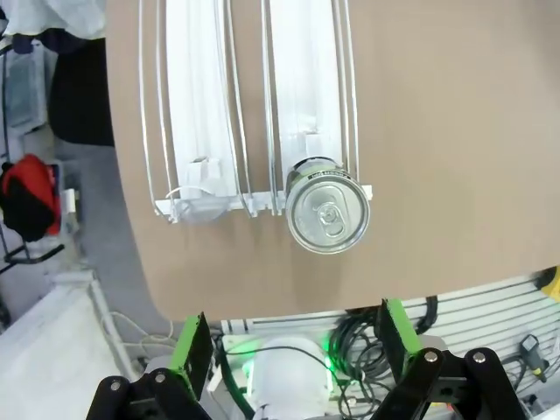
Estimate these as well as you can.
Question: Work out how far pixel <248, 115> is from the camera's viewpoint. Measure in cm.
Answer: The camera is 32.5 centimeters from pixel <248, 115>.

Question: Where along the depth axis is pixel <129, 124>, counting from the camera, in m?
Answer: Approximately 0.332 meters.

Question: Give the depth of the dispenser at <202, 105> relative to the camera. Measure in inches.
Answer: Estimated at 12.6 inches.

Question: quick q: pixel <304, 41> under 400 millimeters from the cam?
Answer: Yep

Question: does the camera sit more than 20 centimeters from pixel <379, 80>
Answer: Yep

